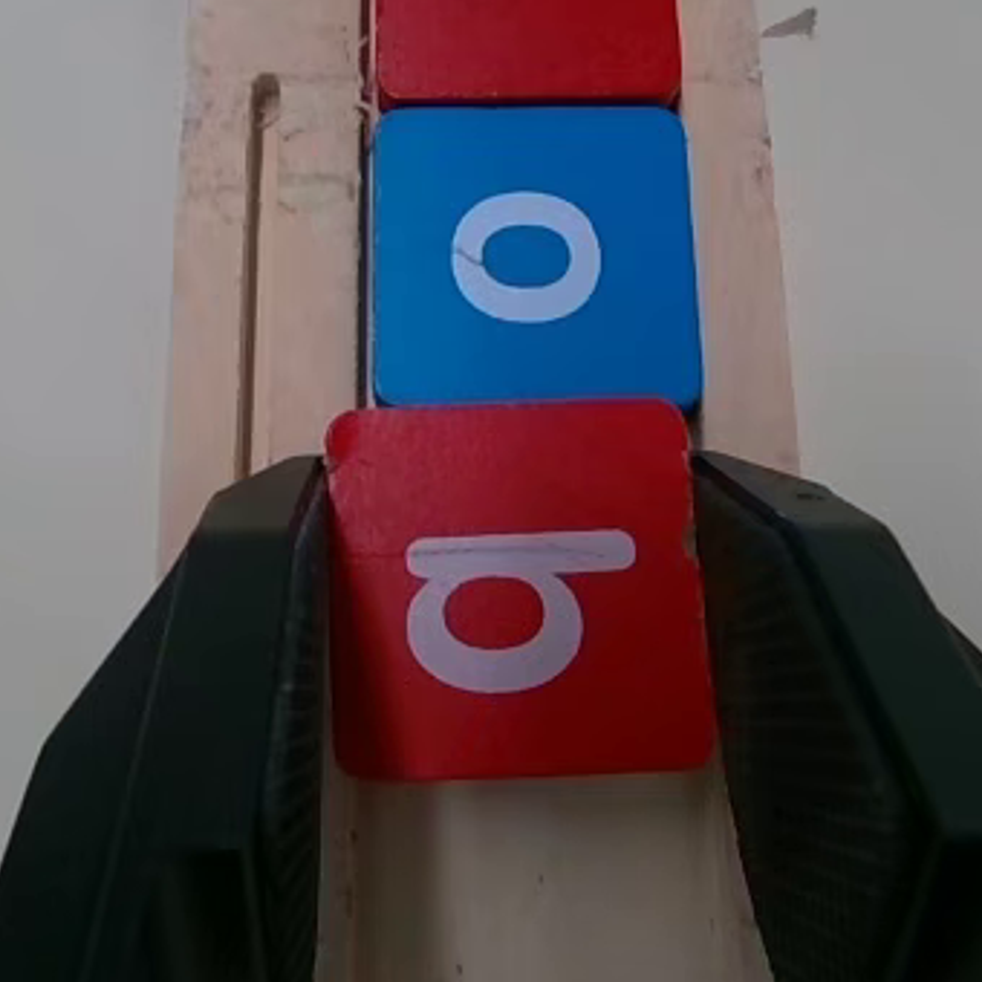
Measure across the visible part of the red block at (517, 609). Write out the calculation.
Actual size ~ 3.1 cm
Edge pixels: (509, 405), (525, 774)
Size in the image = sqrt((525 - 509)**2 + (774 - 405)**2) = 369 px
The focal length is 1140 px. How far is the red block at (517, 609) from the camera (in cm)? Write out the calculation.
Depth = focal length * actual size / size in the image = 1140 * 3.1 / 369 = 9.6 cm
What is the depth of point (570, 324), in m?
0.110
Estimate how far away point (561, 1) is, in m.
0.119
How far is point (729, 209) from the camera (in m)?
0.119
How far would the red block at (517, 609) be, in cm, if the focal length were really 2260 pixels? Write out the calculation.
Depth = focal length * actual size / size in the image = 2260 * 3.1 / 369 = 19.0 cm
